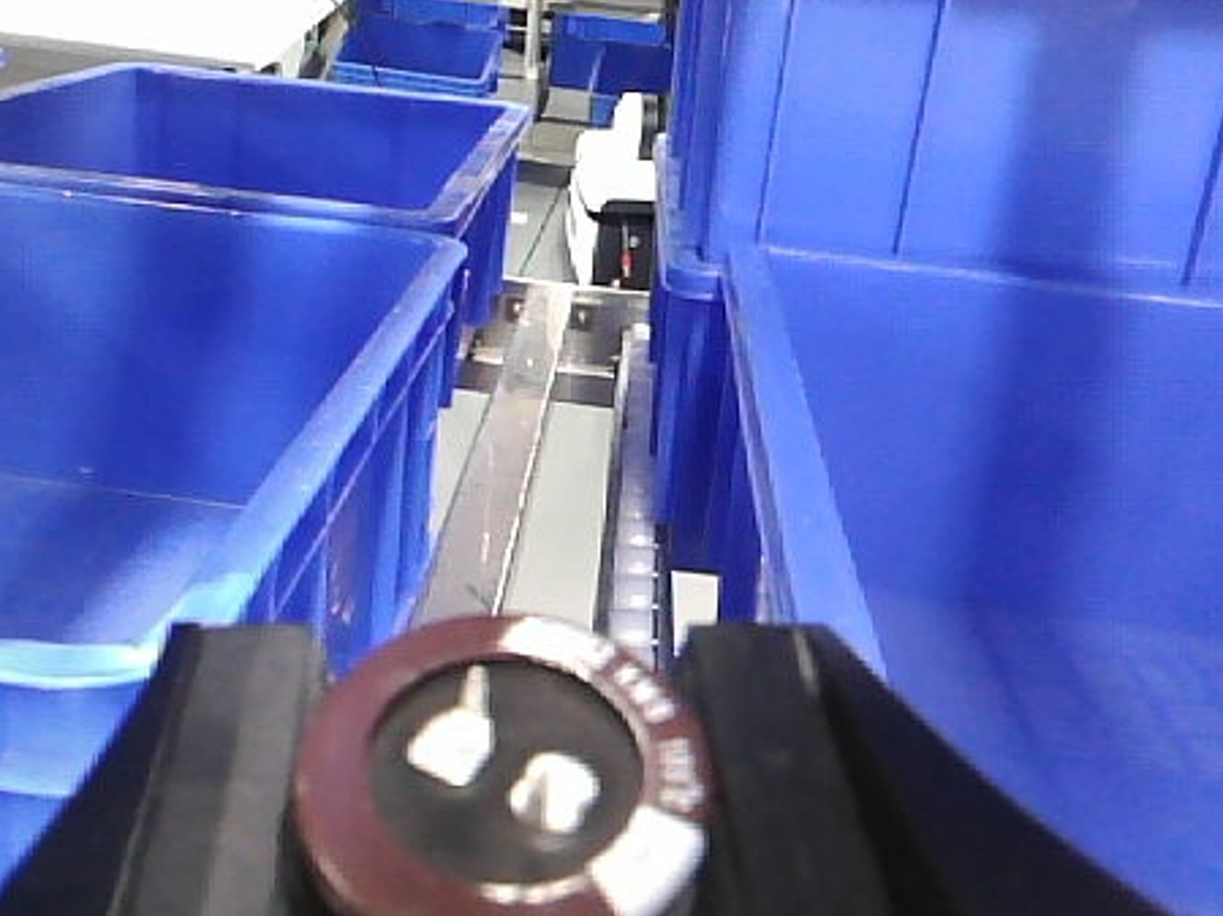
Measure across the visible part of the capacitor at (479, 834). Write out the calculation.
Actual size ≈ 2.5 cm
Edge pixels: (300, 834), (702, 834)
Apparent size = 702 - 300 = 402 px
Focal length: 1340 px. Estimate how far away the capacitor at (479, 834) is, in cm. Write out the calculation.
Distance from the camera = focal length · actual size / apparent size = 1340 · 2.5 / 402 = 8.3 cm
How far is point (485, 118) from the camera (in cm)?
103.4
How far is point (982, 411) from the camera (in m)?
0.620
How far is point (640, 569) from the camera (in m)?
0.722
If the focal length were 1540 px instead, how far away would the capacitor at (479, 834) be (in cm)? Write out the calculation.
Distance from the camera = focal length · actual size / apparent size = 1540 · 2.5 / 402 = 9.6 cm
